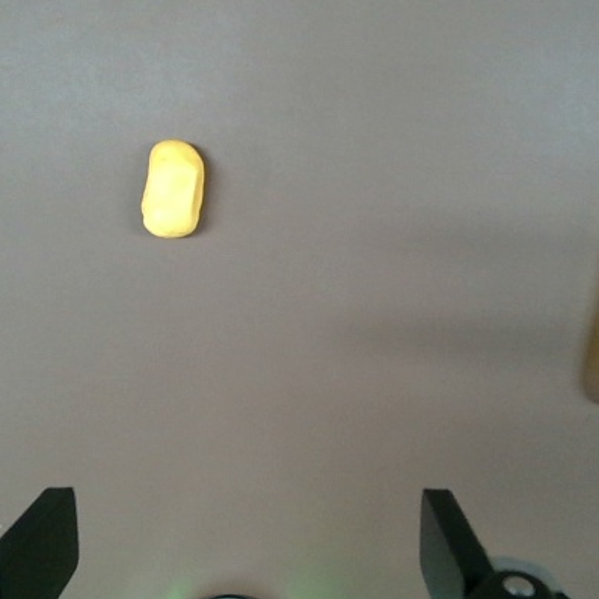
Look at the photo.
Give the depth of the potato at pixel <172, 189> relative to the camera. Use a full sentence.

The estimated depth of the potato at pixel <172, 189> from the camera is 54.3 centimetres.

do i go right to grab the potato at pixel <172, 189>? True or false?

false

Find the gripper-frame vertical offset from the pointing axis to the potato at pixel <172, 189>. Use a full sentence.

In the eye-in-hand camera, the up/down gap between the gripper's aim and the potato at pixel <172, 189> is 13.7 centimetres up.

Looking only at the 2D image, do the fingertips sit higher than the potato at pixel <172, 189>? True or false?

False.

